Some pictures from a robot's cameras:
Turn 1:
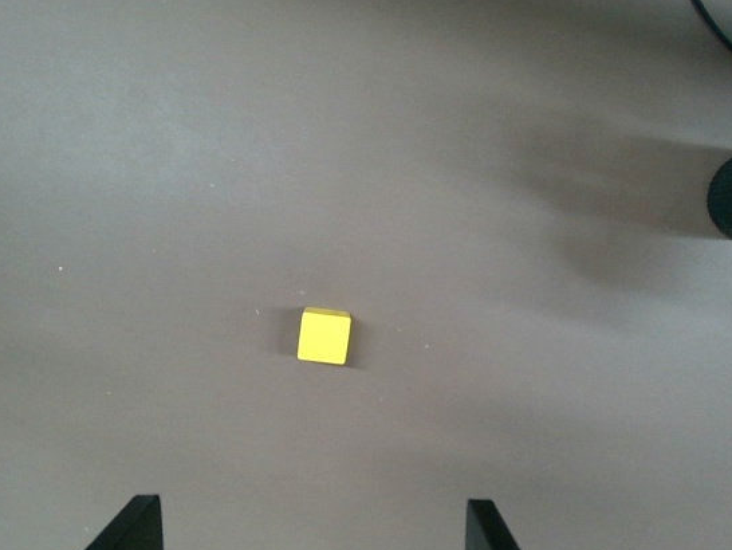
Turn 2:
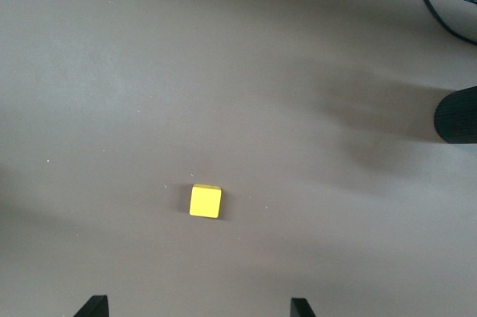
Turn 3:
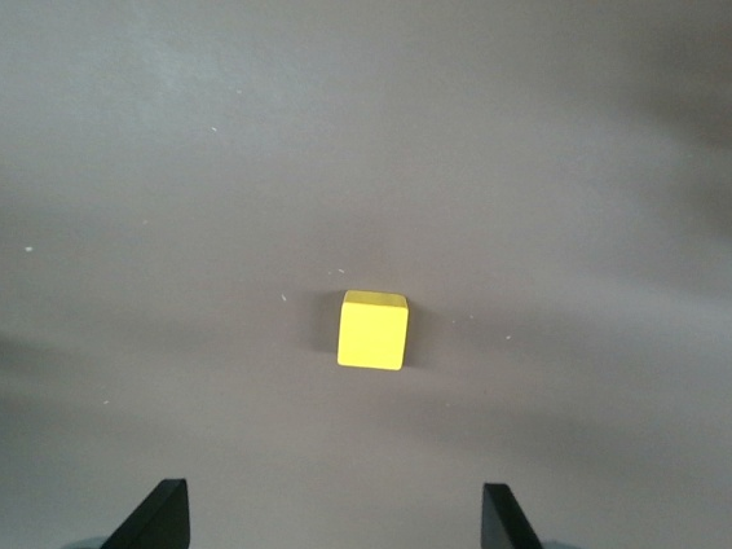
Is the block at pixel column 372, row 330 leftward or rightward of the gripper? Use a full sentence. Relative to my fingers, the block at pixel column 372, row 330 is on my right.
